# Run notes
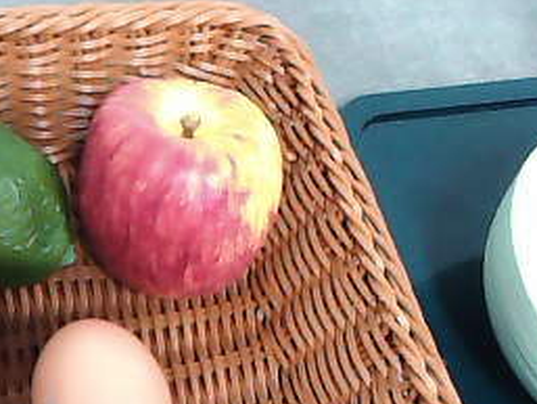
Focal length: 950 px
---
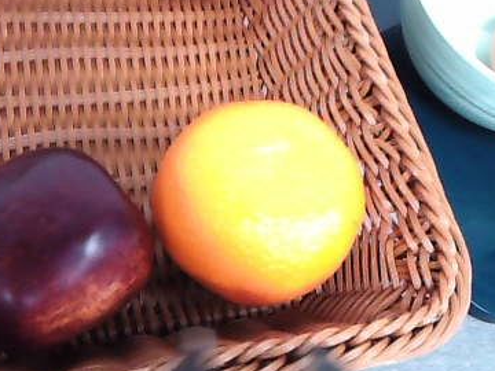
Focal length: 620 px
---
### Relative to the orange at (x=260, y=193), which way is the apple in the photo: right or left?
Left

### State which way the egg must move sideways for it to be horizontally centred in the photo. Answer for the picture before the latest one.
Right

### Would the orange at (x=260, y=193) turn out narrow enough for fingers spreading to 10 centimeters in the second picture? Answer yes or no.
Yes

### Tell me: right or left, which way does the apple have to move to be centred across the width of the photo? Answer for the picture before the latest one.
Right

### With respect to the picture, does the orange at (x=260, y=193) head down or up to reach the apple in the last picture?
Down

